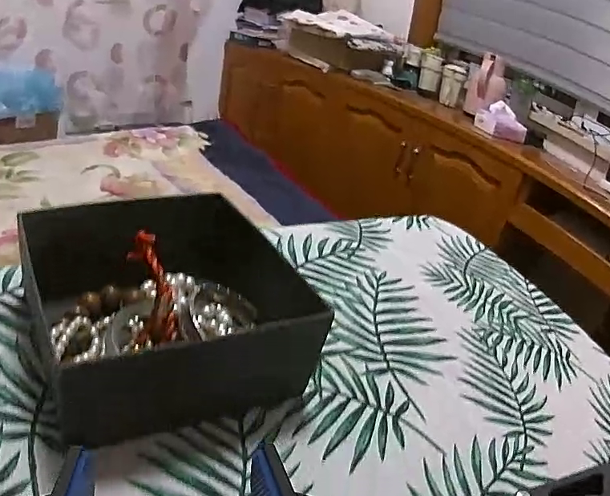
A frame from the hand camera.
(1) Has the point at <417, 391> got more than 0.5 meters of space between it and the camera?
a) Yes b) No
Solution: b
